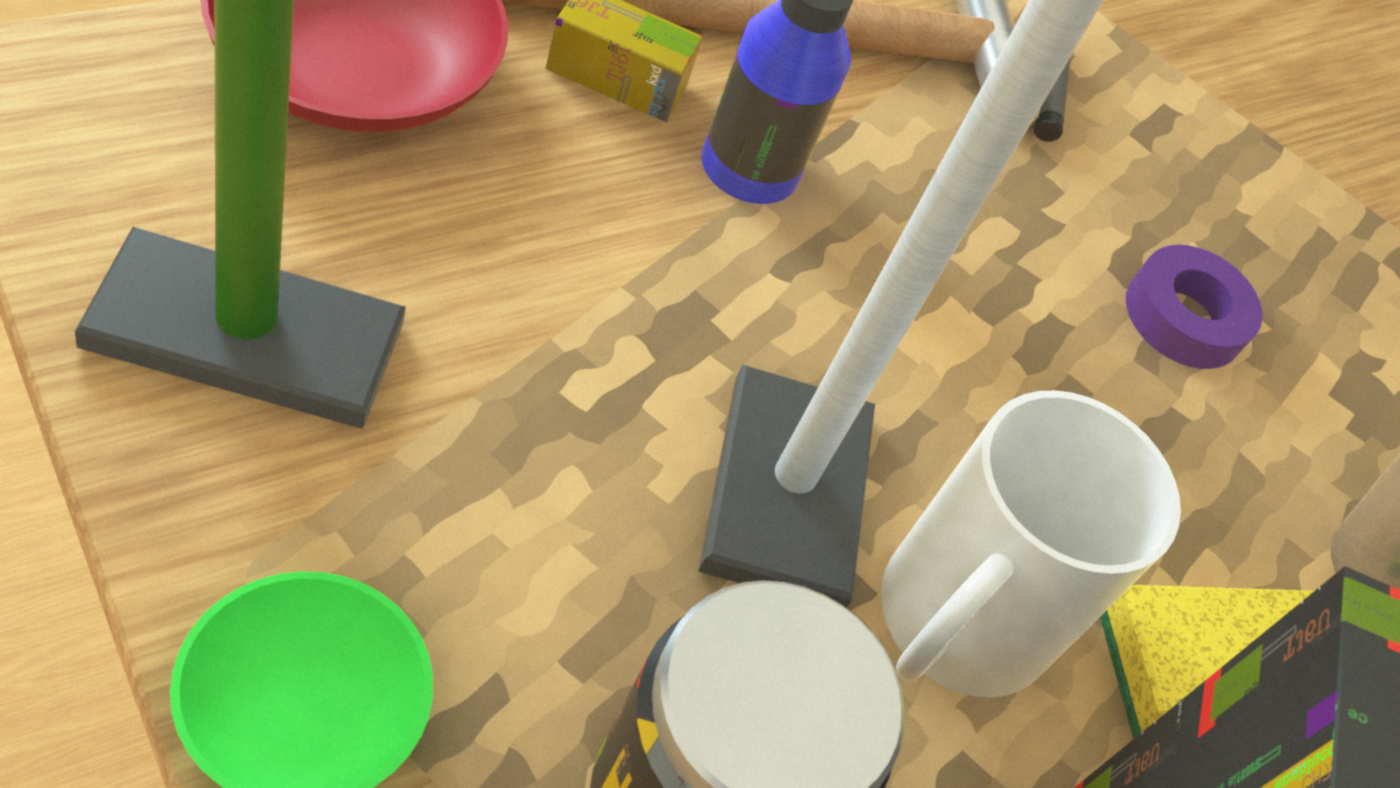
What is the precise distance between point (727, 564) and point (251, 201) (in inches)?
8.93

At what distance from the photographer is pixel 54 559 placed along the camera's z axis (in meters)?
1.198

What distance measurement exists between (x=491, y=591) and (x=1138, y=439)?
0.253 meters

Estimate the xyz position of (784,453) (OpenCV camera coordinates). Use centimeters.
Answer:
(3.5, 2.4, 62.1)

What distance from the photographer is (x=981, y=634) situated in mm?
575

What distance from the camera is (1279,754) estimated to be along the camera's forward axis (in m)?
0.439

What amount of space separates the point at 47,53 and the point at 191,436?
0.215m

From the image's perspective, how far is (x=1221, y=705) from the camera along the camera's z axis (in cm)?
49.1

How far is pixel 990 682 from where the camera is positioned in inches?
23.63

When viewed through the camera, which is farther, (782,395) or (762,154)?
(762,154)

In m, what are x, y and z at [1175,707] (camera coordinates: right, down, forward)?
(0.165, 0.109, 0.528)

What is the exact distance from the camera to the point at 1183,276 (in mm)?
767

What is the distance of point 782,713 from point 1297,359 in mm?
429

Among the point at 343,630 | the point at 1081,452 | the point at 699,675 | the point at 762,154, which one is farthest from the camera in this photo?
the point at 762,154

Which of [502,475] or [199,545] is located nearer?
[199,545]

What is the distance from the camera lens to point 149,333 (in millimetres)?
593

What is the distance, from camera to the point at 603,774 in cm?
52.0
